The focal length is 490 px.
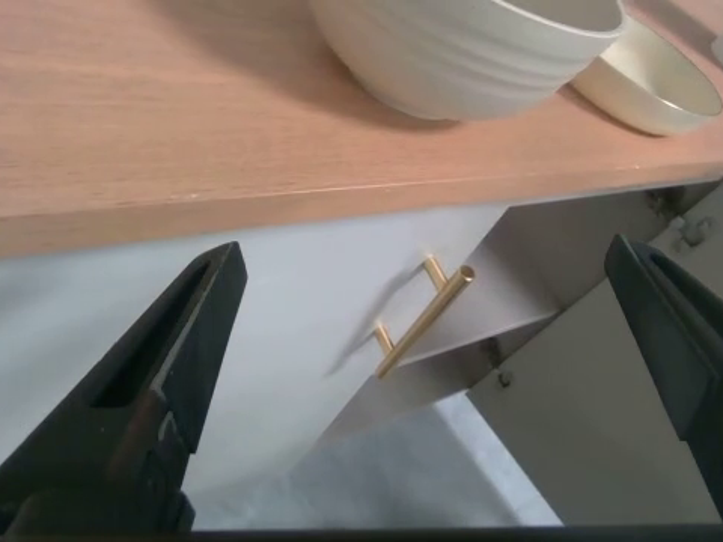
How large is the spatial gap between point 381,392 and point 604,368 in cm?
36.2

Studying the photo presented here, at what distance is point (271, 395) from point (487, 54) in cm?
32.5

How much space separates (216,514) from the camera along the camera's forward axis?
2.550 feet

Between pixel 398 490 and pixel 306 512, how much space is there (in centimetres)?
17.7

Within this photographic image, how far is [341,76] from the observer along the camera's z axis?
218 mm

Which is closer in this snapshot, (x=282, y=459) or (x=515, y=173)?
(x=515, y=173)

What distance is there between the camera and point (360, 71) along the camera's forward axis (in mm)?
199

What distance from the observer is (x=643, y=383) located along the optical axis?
25.44 inches

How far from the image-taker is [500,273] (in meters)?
0.73

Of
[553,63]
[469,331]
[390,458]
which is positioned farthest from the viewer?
[390,458]

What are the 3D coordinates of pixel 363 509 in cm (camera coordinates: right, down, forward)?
(0.5, 42.0, 85.7)

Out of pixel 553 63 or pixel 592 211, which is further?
pixel 592 211

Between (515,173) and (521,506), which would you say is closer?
(515,173)

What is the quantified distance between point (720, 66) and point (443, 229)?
461 millimetres

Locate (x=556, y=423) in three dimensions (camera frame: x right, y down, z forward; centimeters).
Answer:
(32.0, 25.0, 78.0)

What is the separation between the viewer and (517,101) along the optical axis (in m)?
0.19

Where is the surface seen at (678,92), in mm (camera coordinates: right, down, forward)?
(247, -139, 367)

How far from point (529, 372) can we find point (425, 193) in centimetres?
66.9

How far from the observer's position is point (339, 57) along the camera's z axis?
0.21 metres

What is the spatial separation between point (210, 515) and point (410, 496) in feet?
1.15

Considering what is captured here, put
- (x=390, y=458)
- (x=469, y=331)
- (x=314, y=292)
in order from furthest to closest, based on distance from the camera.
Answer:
(x=390, y=458) → (x=469, y=331) → (x=314, y=292)

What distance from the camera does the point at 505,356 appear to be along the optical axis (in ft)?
2.73

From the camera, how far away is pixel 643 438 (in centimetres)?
66.7
